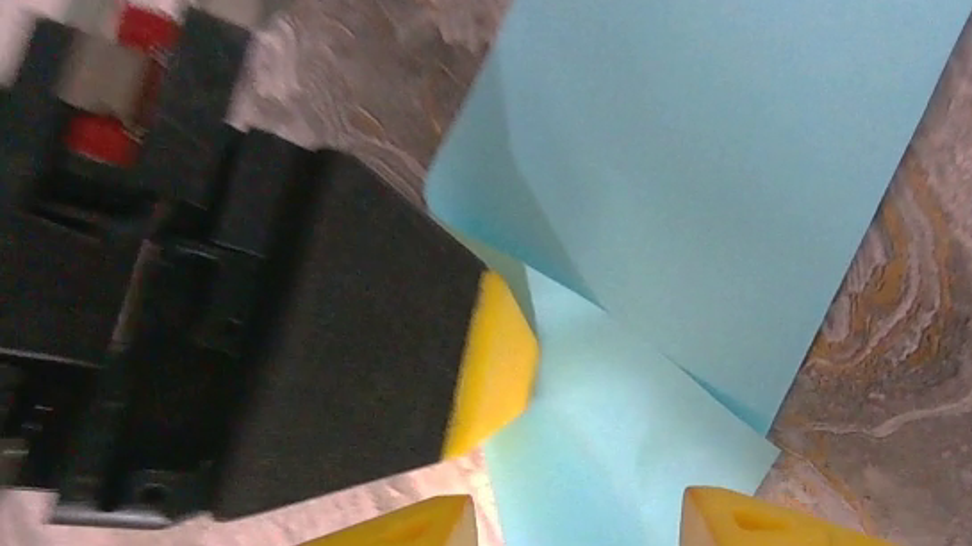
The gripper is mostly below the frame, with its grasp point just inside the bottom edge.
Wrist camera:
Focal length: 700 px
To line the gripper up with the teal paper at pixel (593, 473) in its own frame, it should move 0.4 centimeters to the right and 3.5 centimeters down.
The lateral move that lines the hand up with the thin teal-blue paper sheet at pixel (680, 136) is 2.2 centimeters to the right.
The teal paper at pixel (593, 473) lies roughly 6.0 centimeters from the fingertips.
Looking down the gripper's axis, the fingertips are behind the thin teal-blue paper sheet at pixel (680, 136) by 7.7 centimeters.
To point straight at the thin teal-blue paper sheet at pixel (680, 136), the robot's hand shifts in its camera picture up.
